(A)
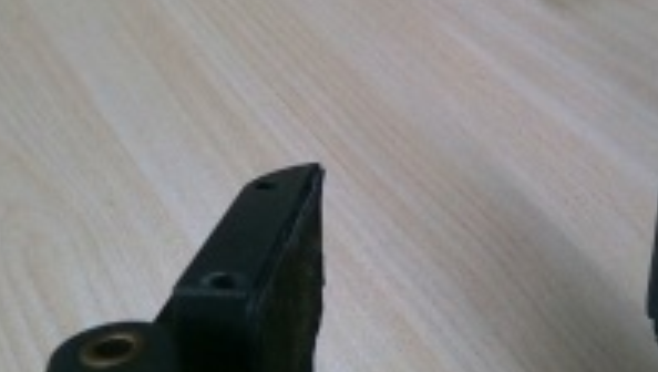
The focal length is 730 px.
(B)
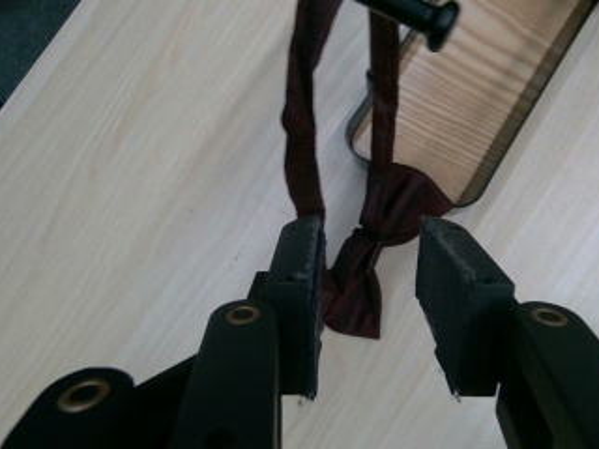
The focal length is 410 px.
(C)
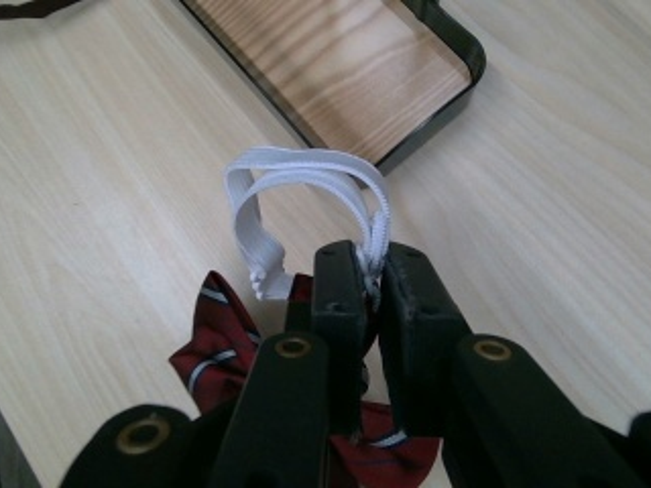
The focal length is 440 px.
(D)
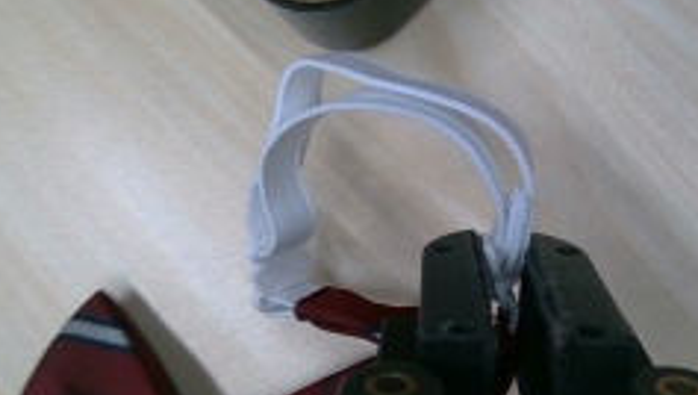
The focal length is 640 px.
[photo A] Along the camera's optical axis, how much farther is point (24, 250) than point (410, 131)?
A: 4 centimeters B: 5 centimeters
A: 4 centimeters
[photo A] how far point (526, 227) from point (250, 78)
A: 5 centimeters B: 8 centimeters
B: 8 centimeters
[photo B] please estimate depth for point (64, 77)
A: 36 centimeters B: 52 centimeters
A: 36 centimeters
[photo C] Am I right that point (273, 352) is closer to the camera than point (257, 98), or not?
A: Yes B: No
A: Yes
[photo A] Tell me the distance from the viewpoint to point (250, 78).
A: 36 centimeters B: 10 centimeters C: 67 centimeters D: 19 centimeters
D: 19 centimeters
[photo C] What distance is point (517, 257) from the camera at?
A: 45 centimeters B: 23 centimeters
B: 23 centimeters
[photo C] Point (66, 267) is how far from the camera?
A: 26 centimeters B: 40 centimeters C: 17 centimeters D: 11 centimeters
A: 26 centimeters
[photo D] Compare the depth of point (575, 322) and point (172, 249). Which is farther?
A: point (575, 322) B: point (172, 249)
B: point (172, 249)
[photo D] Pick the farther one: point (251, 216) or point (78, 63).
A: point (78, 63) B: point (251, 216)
A: point (78, 63)
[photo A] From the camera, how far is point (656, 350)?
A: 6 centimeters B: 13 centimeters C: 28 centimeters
B: 13 centimeters
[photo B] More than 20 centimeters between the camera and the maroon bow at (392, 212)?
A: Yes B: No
A: Yes
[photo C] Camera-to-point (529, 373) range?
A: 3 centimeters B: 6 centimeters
B: 6 centimeters
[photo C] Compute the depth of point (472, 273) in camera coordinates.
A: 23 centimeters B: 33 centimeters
A: 23 centimeters
